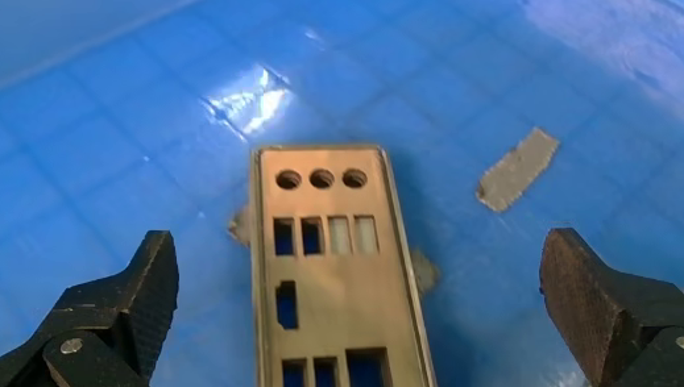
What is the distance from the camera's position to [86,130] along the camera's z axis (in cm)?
22.2

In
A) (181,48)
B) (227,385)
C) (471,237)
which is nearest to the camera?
(227,385)

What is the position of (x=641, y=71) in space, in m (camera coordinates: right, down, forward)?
(0.137, -0.056, 0.270)

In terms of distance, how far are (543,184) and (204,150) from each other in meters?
0.131

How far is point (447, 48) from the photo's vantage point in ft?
0.882

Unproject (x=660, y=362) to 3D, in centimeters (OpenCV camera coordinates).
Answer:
(5.5, 3.0, 10.1)

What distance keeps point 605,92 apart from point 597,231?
0.078 metres

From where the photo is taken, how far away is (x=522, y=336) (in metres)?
0.186

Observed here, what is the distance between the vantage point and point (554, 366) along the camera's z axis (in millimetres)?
181

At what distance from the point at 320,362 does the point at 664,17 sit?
0.256 m

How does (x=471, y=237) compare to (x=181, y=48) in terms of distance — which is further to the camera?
(x=181, y=48)

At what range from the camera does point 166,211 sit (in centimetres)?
20.2

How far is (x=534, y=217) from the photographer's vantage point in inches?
8.45

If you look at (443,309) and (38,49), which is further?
(38,49)

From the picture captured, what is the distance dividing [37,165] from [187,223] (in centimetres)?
6.4

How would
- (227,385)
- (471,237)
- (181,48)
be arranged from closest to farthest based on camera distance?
(227,385)
(471,237)
(181,48)

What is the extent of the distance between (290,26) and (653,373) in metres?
0.218

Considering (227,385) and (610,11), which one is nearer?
(227,385)

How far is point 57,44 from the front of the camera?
0.238m

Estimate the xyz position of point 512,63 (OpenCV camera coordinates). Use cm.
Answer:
(7.7, -5.9, 26.5)

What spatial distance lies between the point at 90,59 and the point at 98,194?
0.075m

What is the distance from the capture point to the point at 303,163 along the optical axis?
204 mm

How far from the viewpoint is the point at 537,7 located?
0.294 m
